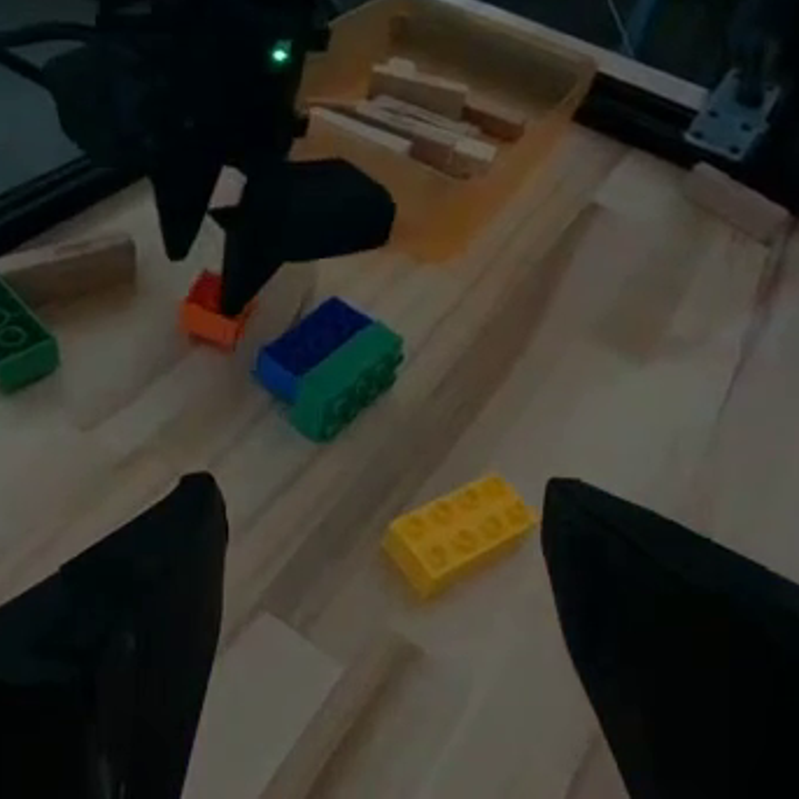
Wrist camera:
<question>How big a vertical shift, in the end effector's frame, aims the gripper at the yellow brick @ column 450, row 534?</question>
<answer>11.8 cm down in the wrist view.</answer>
<question>How far would the fingers have to move in a straight line to touch the orange brick @ column 208, row 324?</question>
<answer>Close to 30.6 cm.</answer>
<question>Which way is the green brick @ column 1, row 334 from the fingertips, left or right, and how far?</question>
<answer>That's 16.9 cm to the left.</answer>
<question>Would you need to slide right to line up with the yellow brick @ column 450, row 534? Answer yes or no.</question>
<answer>yes</answer>
<question>How far is the green brick @ column 1, row 334 beyond where the jaws currently end, along the gripper axis?</question>
<answer>Looks like 25.7 cm.</answer>
